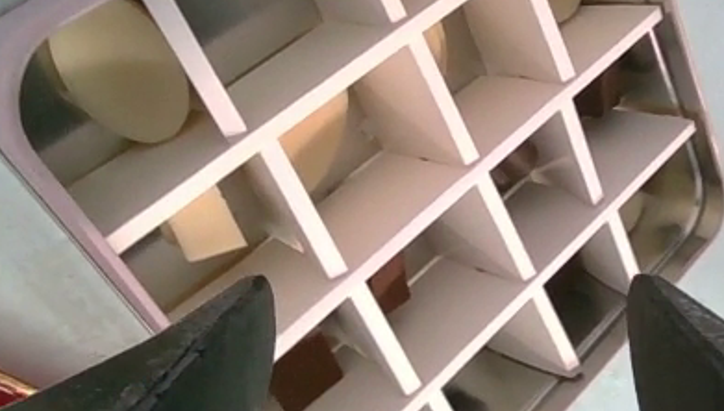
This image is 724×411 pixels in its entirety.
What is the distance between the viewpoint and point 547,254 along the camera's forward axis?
248mm

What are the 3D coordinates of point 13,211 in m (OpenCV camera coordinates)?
(-0.087, 0.002, 0.214)

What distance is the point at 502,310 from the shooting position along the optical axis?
23.9cm

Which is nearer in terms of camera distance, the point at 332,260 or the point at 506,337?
the point at 332,260

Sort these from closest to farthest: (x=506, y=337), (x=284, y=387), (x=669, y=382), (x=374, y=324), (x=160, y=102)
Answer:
1. (x=669, y=382)
2. (x=160, y=102)
3. (x=374, y=324)
4. (x=284, y=387)
5. (x=506, y=337)

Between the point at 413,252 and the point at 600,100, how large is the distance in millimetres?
87

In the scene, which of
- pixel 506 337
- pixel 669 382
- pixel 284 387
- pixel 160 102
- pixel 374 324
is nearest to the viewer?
pixel 669 382

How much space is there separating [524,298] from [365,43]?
0.096 m

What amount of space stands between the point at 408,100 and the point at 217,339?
0.117 metres

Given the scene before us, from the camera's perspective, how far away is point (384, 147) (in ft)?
0.793

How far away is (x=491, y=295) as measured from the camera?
24.5 centimetres

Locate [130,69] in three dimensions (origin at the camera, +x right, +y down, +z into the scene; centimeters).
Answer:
(-5.2, -3.1, 18.8)

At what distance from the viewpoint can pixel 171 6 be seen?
0.561 feet

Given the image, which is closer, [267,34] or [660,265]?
[267,34]

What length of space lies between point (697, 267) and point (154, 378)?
1.114 feet

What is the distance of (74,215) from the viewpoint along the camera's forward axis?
16.6 cm

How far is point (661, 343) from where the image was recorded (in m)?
0.123

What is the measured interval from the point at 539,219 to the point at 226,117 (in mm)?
118

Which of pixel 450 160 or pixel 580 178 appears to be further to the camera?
pixel 580 178

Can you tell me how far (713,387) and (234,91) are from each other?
0.139 metres

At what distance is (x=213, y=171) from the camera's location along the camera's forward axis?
0.599ft

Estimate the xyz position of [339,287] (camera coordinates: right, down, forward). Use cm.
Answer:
(-0.5, 2.1, 20.5)

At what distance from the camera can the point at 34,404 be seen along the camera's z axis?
9.2 centimetres
